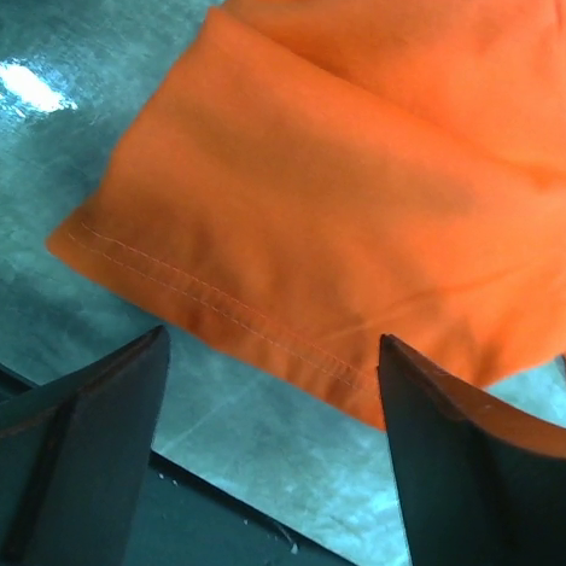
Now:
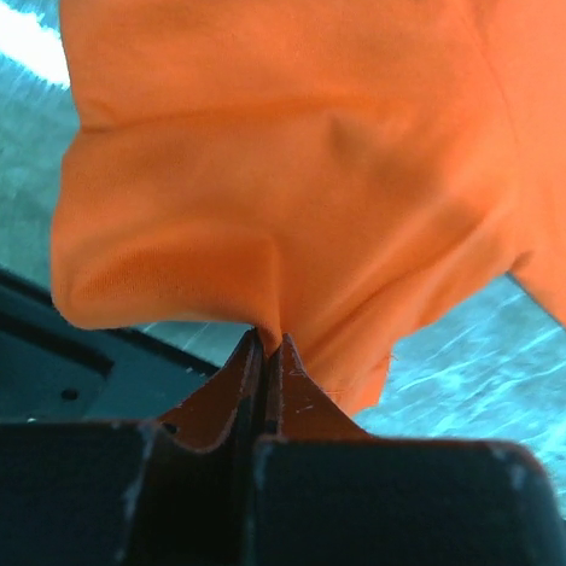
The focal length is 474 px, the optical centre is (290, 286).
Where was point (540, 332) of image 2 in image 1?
hidden
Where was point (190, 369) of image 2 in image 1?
[162, 477]
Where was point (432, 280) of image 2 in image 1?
hidden
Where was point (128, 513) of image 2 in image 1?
on the gripper
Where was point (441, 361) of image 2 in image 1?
hidden
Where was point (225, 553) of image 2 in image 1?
on the gripper
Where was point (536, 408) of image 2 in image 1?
hidden
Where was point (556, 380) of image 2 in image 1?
hidden
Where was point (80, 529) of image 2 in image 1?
on the gripper
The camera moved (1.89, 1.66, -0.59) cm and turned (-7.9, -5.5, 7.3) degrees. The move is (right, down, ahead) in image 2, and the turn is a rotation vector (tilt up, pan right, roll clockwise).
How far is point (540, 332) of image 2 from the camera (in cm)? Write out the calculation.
Match in image 1: hidden, so can't triangulate
Depth ≈ 23.4 cm
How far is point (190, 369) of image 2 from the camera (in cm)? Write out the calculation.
Match in image 1: (162, 477)
Lens distortion: small
With the camera's turn undone = (162, 477) rotated by (7.9, 5.5, -7.3) degrees = (234, 413)
Parallax in x = 234 - 190 = 44 px
Pixels from centre = 234 - 290 = -56 px
Depth = (focal length * move right - pixels from centre * move ahead) / parallax = (474 * 1.89 - (-56) * (-0.59)) / 44 = (895.86 - 33.04) / 44 = 862.82 / 44 = 19.6 cm
